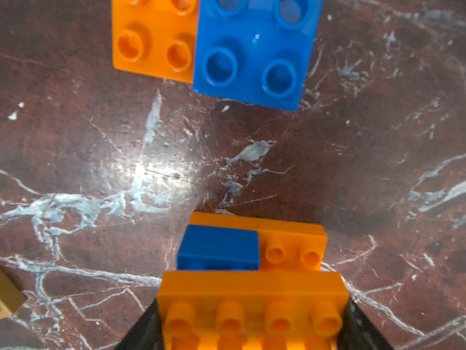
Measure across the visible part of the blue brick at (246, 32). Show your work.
Actual span ≈ 3.1 cm
Opposite edges: (198, 22), (312, 46)
Span in pixels = √((312 - 198)² + (46 - 22)²) = 116 px
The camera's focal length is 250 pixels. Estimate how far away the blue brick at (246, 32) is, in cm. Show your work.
Distance from the camera = focal length × actual span / span in pixels = 250 × 3.1 / 116 = 6.7 cm
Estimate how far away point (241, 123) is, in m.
0.105
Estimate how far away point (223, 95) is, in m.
0.071
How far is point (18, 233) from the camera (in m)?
0.124
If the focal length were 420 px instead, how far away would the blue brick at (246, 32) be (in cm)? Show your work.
Distance from the camera = focal length × actual span / span in pixels = 420 × 3.1 / 116 = 11.2 cm
